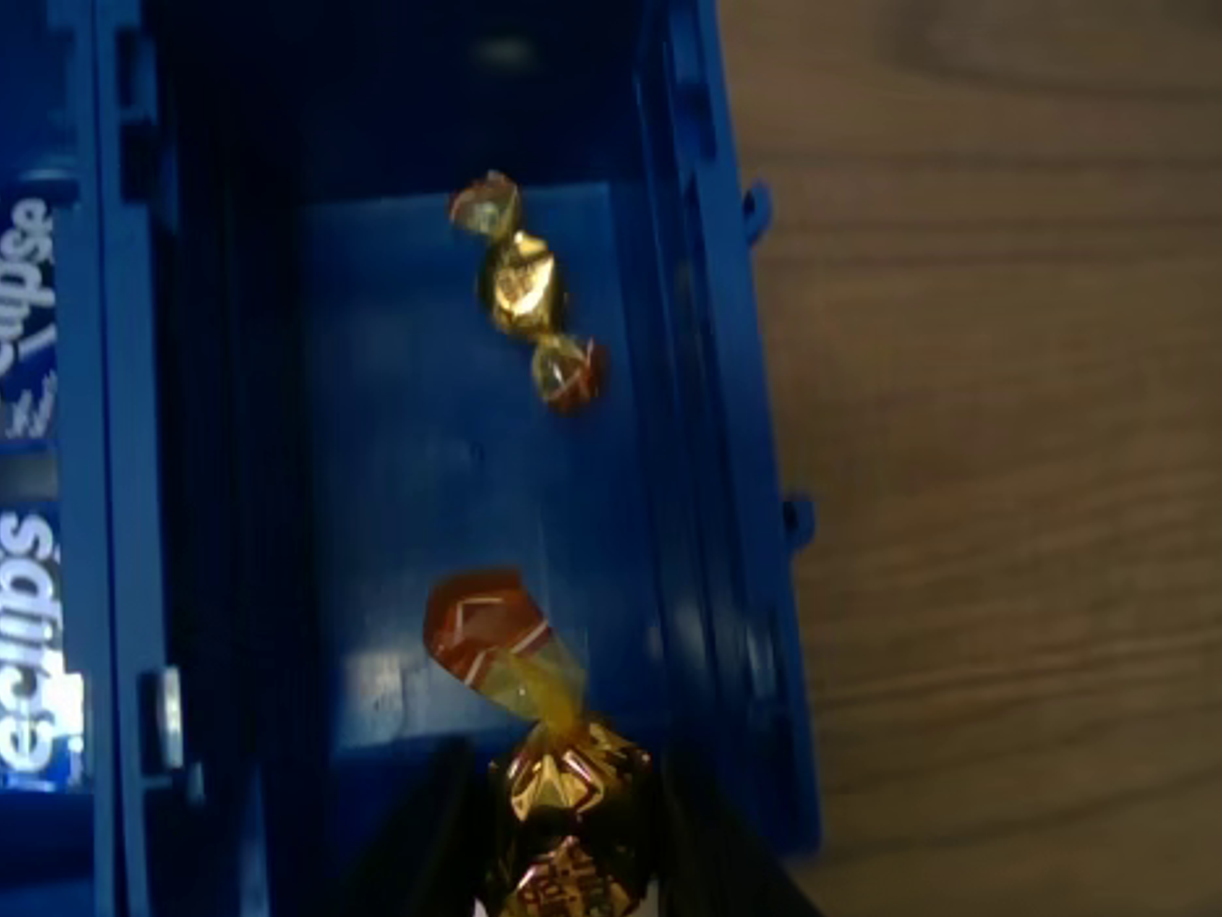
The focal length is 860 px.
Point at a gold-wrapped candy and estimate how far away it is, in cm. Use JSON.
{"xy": [523, 283], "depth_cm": 20.3}
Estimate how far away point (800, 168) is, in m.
0.23
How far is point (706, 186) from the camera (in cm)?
13.8
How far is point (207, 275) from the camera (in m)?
0.15
